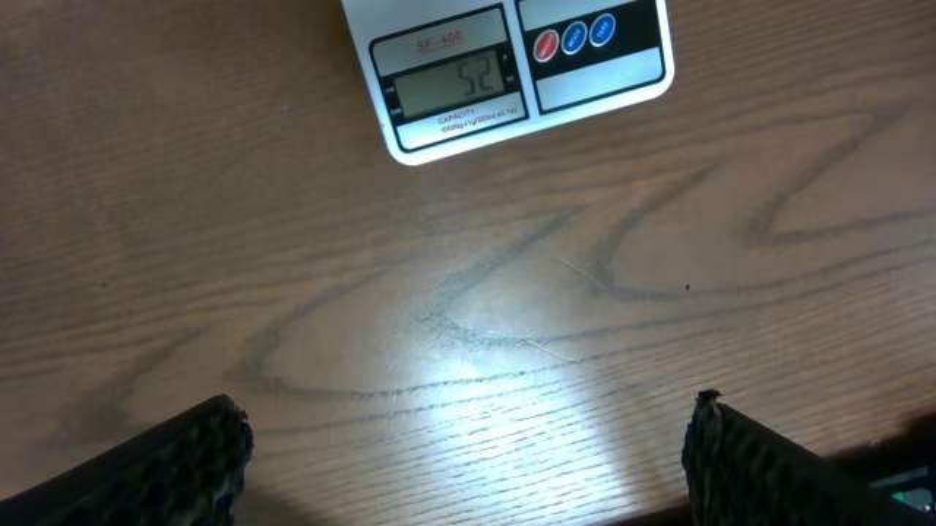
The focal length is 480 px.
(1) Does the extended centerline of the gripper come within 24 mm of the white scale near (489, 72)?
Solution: No.
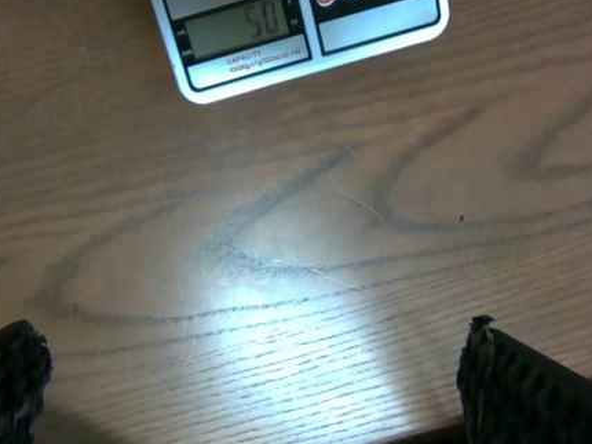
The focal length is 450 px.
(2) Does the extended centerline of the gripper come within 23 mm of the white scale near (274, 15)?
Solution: No.
